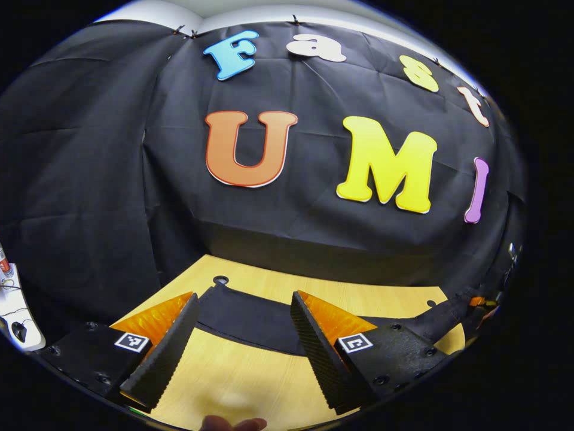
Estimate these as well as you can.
depth to point x=308, y=103 (cm):
52
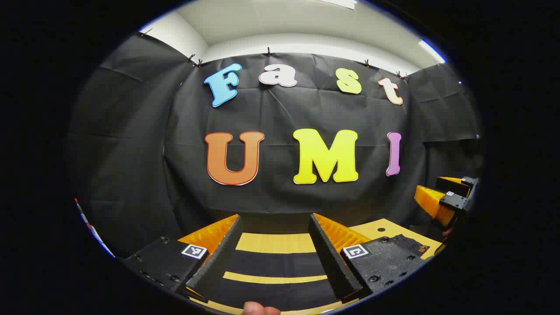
depth to point x=257, y=258 (cm):
42
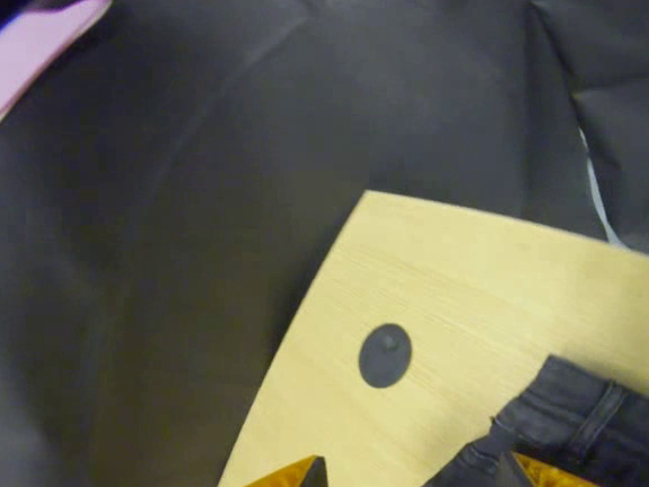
depth to point x=453, y=84 (cm):
35
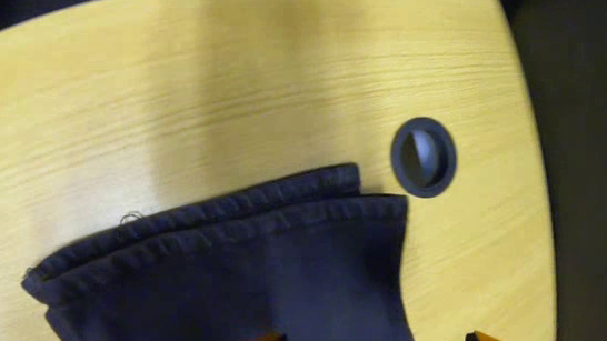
depth to the table located at x=122, y=83 (cm):
20
